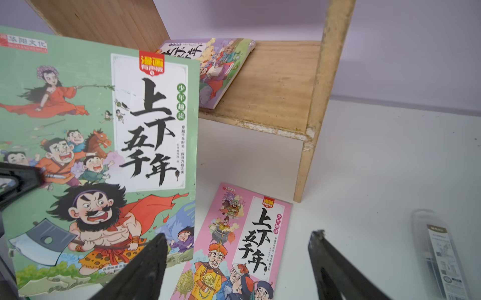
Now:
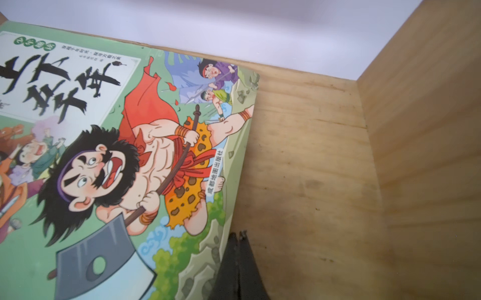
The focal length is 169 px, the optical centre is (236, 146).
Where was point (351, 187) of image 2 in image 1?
[308, 74]
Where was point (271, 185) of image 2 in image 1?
[270, 76]
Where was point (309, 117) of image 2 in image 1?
[296, 54]
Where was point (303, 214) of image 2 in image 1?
[281, 83]
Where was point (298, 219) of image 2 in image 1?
[279, 84]
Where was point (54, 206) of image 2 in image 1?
moved
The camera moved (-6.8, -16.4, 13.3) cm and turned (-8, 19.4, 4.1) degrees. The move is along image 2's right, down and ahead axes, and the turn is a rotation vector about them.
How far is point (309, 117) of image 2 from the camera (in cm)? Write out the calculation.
Same point in image 1: (296, 54)
Lens distortion: small, but non-square pixels can throw off triangulation
Depth by eye ≈ 14.1 cm
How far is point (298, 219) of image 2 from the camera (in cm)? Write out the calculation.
Same point in image 1: (279, 84)
Lens distortion: small, but non-square pixels can throw off triangulation
Depth by eye ≈ 10.7 cm
